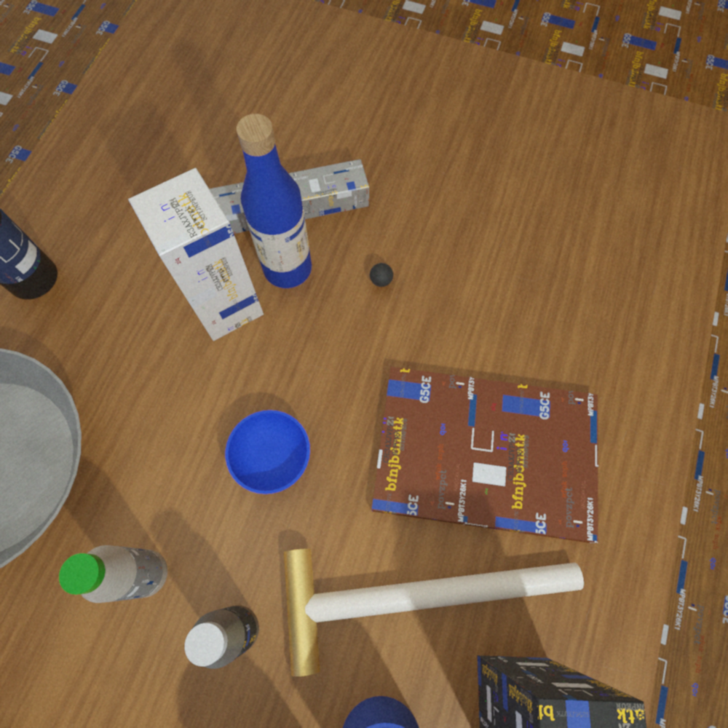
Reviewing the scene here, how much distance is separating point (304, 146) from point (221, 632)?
590mm

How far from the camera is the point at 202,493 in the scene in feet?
1.978

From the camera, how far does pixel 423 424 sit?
0.613m

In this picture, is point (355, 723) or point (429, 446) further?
point (429, 446)

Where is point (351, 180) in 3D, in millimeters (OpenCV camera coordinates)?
(-15, -223, 693)

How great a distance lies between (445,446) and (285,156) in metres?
0.435

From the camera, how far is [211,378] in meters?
0.647

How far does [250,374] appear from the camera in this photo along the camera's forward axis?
0.649 m

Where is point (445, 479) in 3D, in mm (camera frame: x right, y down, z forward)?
(85, 120, 593)

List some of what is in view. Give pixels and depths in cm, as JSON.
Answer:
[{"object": "bottle", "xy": [221, 636], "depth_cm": 44.4}]

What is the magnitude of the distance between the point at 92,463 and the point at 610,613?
556mm

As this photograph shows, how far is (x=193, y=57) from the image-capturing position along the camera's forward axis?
0.811 metres

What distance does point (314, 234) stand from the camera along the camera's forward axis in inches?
28.06

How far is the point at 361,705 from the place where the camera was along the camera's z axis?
521 millimetres

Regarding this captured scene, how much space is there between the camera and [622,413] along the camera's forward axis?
63.6cm

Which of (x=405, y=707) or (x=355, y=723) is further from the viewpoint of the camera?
(x=405, y=707)

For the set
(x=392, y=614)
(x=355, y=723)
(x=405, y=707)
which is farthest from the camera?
(x=392, y=614)

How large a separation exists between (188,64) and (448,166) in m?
0.399
